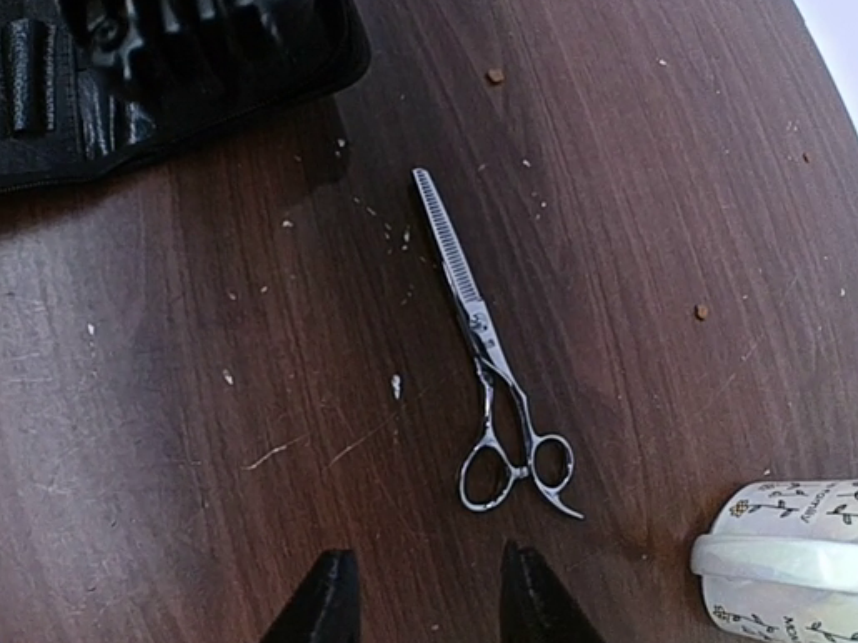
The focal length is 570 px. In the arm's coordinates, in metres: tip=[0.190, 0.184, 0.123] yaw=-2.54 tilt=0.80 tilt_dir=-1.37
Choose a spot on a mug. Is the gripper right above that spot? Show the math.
Mug: at (830, 567)
Going straight down, the gripper lands at: (319, 509)
Error right in the picture ≈ 0.161 m
Error up in the picture ≈ -0.036 m
Picture right, in the arm's axes = (cos(yaw), sin(yaw)) = (cos(-2.54), sin(-2.54)) = (-0.824, -0.566)
Picture up, in the arm's axes = (-sin(yaw), cos(yaw)) = (0.566, -0.824)
Move = error right · picture right + error up · picture up = 0.161 · (-0.824, -0.566) + (-0.036) · (0.566, -0.824) = (-0.153, -0.061) m
New position = tip + move = (0.190, 0.184) + (-0.153, -0.061) = (0.037, 0.123) m
Distance to move = √((-0.153)² + (-0.061)²) = 0.165 m
Lined up (within 0.02 m)? 0.165 ≥ 0.02, so no
